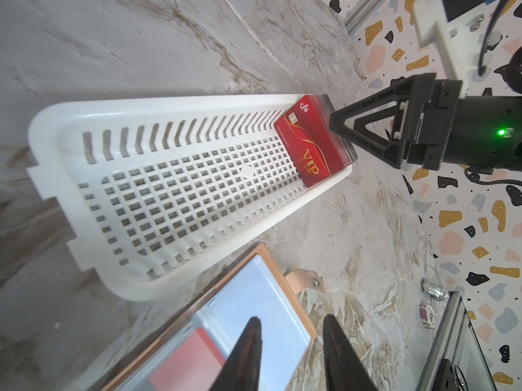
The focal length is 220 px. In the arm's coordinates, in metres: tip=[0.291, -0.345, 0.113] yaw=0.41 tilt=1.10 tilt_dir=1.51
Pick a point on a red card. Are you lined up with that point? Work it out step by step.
Red card: pixel (186, 358)
Spot straight below the gripper: (208, 324)
Gap right in the picture ≈ -0.010 m
Gap up in the picture ≈ -0.018 m
Picture right, in the arm's axes = (cos(yaw), sin(yaw)) = (cos(0.41), sin(0.41)) = (0.917, 0.399)
Picture up, in the arm's axes = (-sin(yaw), cos(yaw)) = (-0.399, 0.917)
Move = gap right * picture right + gap up * picture up = -0.010 * (0.917, 0.399) + (-0.018) * (-0.399, 0.917) = (-0.002, -0.020) m
New position = tip + move = (0.291, -0.345) + (-0.002, -0.020) = (0.289, -0.365) m
Distance to move = sqrt((-0.002)^2 + (-0.020)^2) = 0.02010 m
Lined up (within 0.02 m)? 0.02010 >= 0.02, so no
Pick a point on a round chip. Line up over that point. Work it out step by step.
Round chip: pixel (427, 315)
Spot straight below the gripper: (208, 324)
Gap right in the picture ≈ 0.391 m
Gap up in the picture ≈ 0.006 m
Picture right, in the arm's axes = (cos(yaw), sin(yaw)) = (cos(0.41), sin(0.41)) = (0.917, 0.399)
Picture up, in the arm's axes = (-sin(yaw), cos(yaw)) = (-0.399, 0.917)
Move = gap right * picture right + gap up * picture up = 0.391 * (0.917, 0.399) + 0.006 * (-0.399, 0.917) = (0.356, 0.162) m
New position = tip + move = (0.291, -0.345) + (0.356, 0.162) = (0.647, -0.183) m
Distance to move = sqrt(0.356^2 + 0.162^2) = 0.391 m
Lined up before the move (within 0.02 m)? 0.391 >= 0.02, so no
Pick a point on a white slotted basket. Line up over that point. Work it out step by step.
White slotted basket: pixel (50, 136)
Spot straight below the gripper: (208, 324)
Gap right in the picture ≈ -0.105 m
Gap up in the picture ≈ 0.078 m
Picture right, in the arm's axes = (cos(yaw), sin(yaw)) = (cos(0.41), sin(0.41)) = (0.917, 0.399)
Picture up, in the arm's axes = (-sin(yaw), cos(yaw)) = (-0.399, 0.917)
Move = gap right * picture right + gap up * picture up = -0.105 * (0.917, 0.399) + 0.078 * (-0.399, 0.917) = (-0.127, 0.030) m
New position = tip + move = (0.291, -0.345) + (-0.127, 0.030) = (0.164, -0.315) m
Distance to move = sqrt((-0.127)^2 + 0.030^2) = 0.130 m
Lined up before the move (within 0.02 m)? 0.130 >= 0.02, so no
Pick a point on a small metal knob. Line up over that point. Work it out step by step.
Small metal knob: pixel (434, 293)
Spot straight below the gripper: (208, 324)
Gap right in the picture ≈ 0.428 m
Gap up in the picture ≈ 0.041 m
Picture right, in the arm's axes = (cos(yaw), sin(yaw)) = (cos(0.41), sin(0.41)) = (0.917, 0.399)
Picture up, in the arm's axes = (-sin(yaw), cos(yaw)) = (-0.399, 0.917)
Move = gap right * picture right + gap up * picture up = 0.428 * (0.917, 0.399) + 0.041 * (-0.399, 0.917) = (0.376, 0.208) m
New position = tip + move = (0.291, -0.345) + (0.376, 0.208) = (0.667, -0.137) m
Distance to move = sqrt(0.376^2 + 0.208^2) = 0.430 m
Lined up before the move (within 0.02 m)? 0.430 >= 0.02, so no
